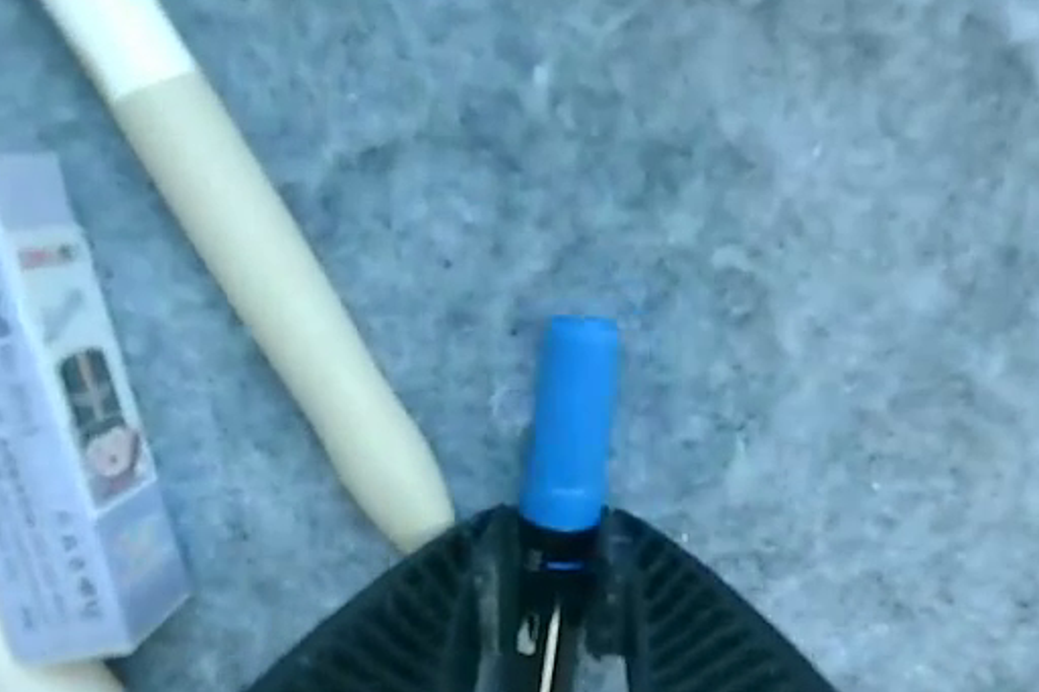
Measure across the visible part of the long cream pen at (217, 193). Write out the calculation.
Actual size ≈ 1.1 cm
Opposite edges: (179, 219), (261, 166)
Size in the image = √((261 − 179)² + (219 − 166)²) = 98 px
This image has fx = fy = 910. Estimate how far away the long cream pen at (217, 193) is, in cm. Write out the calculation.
Distance from the camera = focal length × actual size / size in the image = 910 × 1.1 / 98 = 10.2 cm
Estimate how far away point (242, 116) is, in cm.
10.8
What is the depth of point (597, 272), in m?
0.111
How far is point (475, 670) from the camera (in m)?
0.105
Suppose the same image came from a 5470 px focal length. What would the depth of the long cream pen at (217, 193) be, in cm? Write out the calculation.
Distance from the camera = focal length × actual size / size in the image = 5470 × 1.1 / 98 = 61.4 cm
